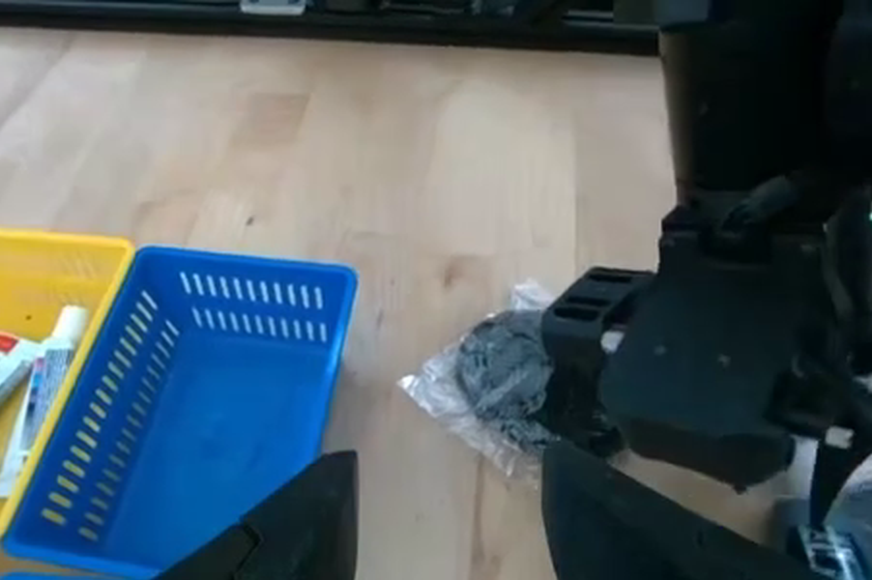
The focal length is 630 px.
1. how far ahead of the gripper tips is the blue slatted plastic basket at 186,434 along its axis
Report lengths in cm. Return JSON.
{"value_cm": 18.4}
2. Could you tell me how far to the left or right the blue slatted plastic basket at 186,434 is from the fingers? Report lengths in cm. Return JSON. Use signs: + is left.
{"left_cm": 11.2}
